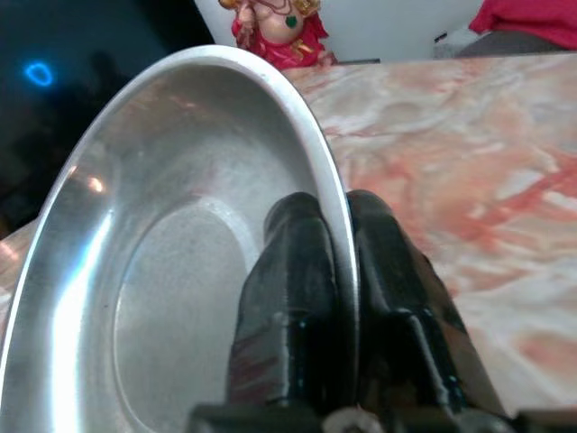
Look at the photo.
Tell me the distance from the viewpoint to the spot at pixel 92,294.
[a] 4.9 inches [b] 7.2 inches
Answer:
b
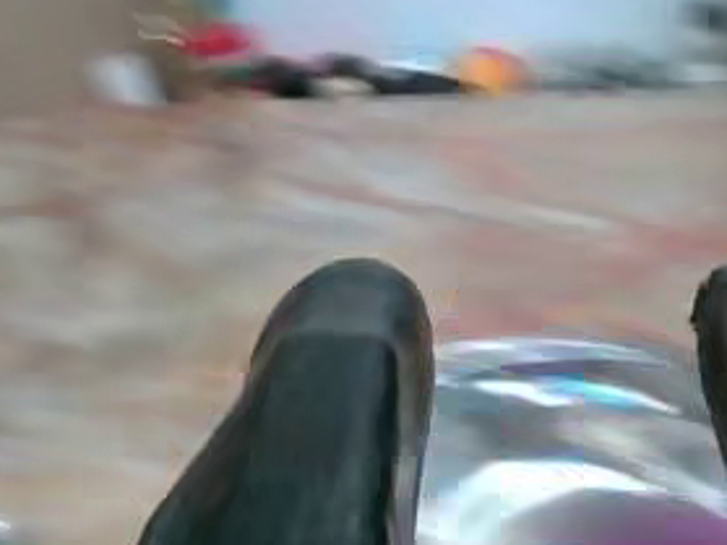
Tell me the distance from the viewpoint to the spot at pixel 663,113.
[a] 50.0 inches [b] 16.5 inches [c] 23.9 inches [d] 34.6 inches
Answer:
d
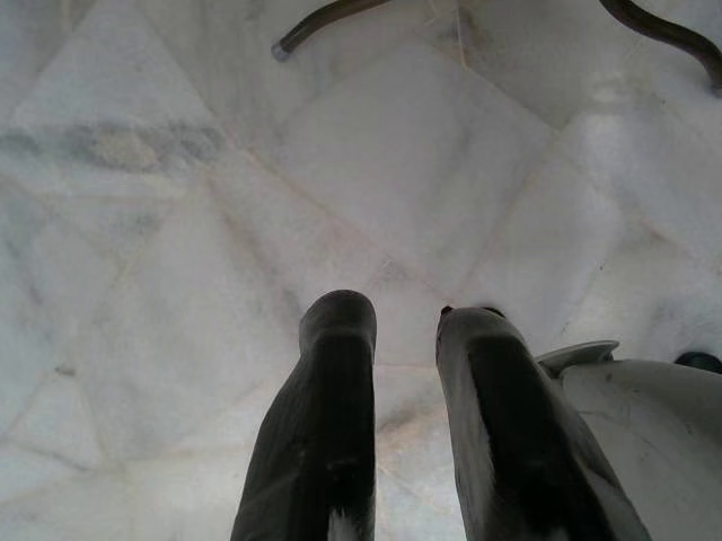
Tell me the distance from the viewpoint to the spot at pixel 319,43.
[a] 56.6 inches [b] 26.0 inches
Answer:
b
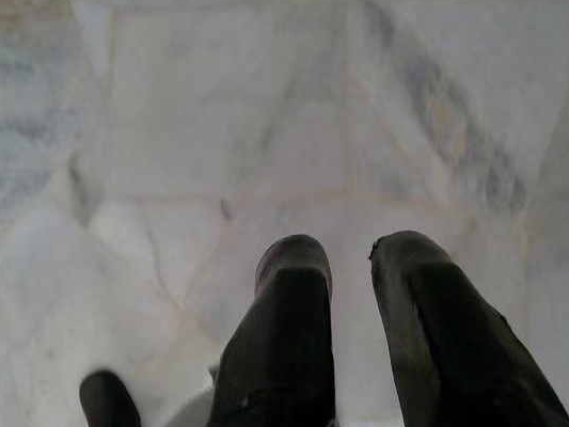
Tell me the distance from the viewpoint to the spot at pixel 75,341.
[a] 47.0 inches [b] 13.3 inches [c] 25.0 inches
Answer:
c
